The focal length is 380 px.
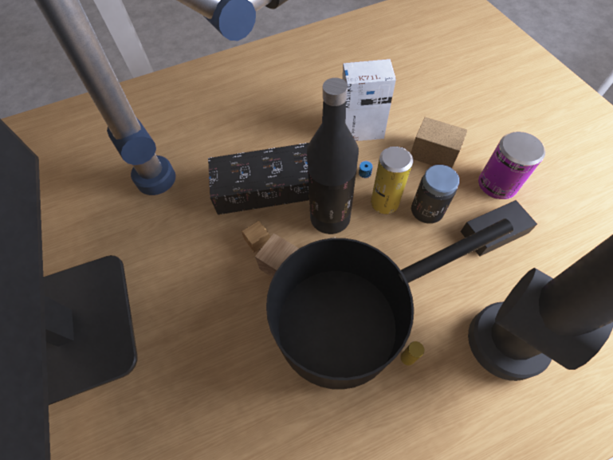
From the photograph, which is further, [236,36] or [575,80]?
[575,80]

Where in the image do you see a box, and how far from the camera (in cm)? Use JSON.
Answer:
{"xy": [259, 178], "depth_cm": 70.1}

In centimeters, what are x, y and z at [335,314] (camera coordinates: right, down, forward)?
(4.8, 13.8, 62.8)

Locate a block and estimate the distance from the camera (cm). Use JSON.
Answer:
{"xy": [274, 254], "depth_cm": 63.2}

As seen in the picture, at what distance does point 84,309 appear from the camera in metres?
0.641

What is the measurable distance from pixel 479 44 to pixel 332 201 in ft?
2.161

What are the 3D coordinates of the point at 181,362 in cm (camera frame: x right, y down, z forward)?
(-19.7, 20.8, 60.3)

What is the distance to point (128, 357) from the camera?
600 millimetres

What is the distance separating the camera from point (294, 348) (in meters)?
0.603

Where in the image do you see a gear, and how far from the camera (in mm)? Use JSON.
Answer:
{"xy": [365, 169], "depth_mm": 747}

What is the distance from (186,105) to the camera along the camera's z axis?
88.4 centimetres

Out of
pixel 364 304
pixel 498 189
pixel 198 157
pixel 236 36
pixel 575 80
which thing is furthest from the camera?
pixel 575 80

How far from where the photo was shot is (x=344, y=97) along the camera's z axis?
1.527 feet

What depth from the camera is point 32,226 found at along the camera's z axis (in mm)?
591

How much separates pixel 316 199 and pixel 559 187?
1.582ft

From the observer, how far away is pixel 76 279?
66.8cm

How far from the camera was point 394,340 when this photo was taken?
604 millimetres

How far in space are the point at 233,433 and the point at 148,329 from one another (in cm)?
21.6

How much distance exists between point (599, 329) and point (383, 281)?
0.276 m

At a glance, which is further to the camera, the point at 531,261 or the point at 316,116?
the point at 316,116
